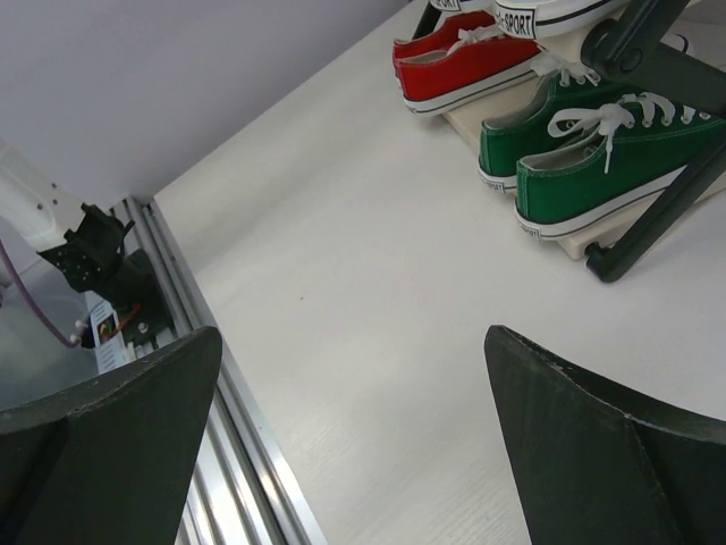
(1) Find the depth of the surface at (482, 75).
Solution: about 557 mm
(2) depth from camera for the surface at (404, 522)
Solution: about 347 mm
(3) Seen from the camera, which is farther off, the surface at (264, 82) or the surface at (103, 102)?
Solution: the surface at (264, 82)
(4) Is the surface at (475, 220) further back in the scene than the surface at (332, 156)? Write 1 for yes and 0 for no.
Solution: 0
(5) Where along the depth axis is the surface at (185, 232), counting from the camera?
Solution: about 715 mm
